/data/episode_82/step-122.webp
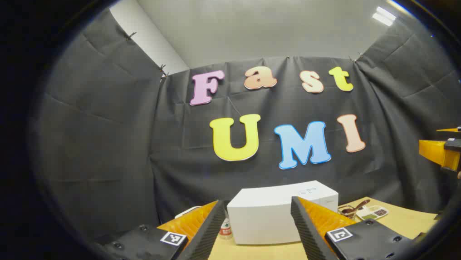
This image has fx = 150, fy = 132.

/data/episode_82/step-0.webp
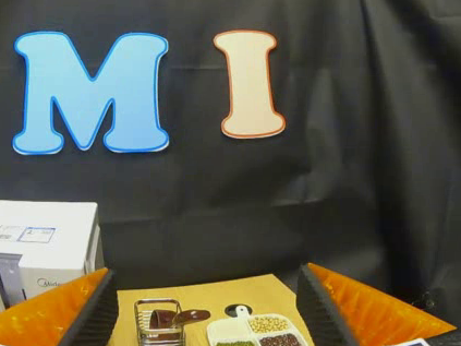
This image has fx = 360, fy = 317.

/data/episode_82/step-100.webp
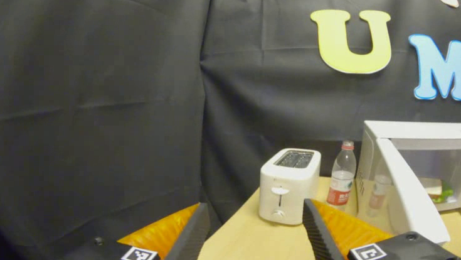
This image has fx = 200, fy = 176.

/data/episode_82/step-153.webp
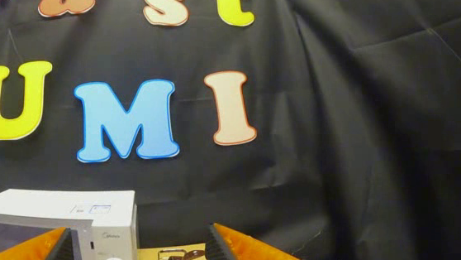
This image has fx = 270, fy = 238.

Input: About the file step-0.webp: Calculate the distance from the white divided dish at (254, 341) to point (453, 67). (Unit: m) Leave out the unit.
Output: 0.759
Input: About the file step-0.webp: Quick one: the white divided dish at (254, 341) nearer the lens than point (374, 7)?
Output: yes
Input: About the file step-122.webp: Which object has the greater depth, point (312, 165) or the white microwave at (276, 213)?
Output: point (312, 165)
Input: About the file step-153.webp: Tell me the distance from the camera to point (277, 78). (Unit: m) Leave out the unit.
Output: 1.056
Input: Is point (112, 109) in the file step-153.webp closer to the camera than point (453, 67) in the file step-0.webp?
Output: no
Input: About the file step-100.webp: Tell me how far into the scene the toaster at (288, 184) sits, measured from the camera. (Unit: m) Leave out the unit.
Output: 0.424
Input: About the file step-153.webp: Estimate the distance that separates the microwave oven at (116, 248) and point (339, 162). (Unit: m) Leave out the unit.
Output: 0.788
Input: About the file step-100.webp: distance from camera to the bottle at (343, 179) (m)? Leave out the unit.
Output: 0.455
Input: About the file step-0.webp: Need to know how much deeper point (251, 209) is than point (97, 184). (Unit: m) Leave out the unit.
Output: 0.133
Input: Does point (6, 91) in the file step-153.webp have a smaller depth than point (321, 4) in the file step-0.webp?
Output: yes
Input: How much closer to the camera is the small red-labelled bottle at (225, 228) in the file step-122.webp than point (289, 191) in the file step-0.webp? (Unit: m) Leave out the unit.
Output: 0.333
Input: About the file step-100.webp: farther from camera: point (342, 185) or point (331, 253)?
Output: point (342, 185)
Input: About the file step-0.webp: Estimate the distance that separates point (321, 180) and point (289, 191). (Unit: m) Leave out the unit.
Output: 0.095
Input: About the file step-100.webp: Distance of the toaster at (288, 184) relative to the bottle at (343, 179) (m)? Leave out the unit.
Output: 0.167
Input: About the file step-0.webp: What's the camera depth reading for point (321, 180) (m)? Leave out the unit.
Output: 0.902
